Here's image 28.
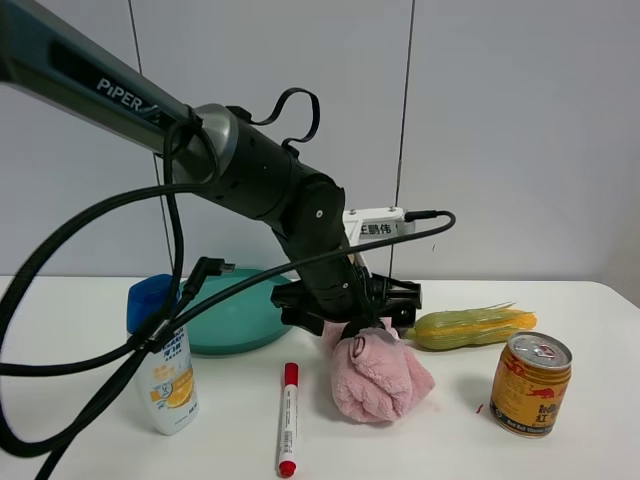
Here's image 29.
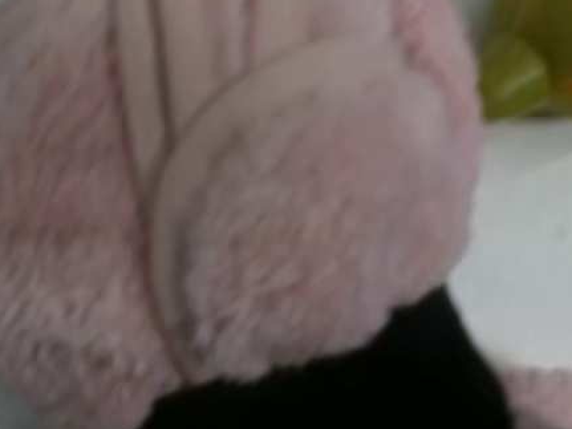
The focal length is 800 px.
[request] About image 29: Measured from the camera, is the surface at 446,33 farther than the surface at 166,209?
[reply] yes
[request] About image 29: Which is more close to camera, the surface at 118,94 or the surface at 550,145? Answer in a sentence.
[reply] It looks like the surface at 118,94 is nearer.
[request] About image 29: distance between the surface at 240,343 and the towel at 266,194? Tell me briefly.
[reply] 0.8 inches
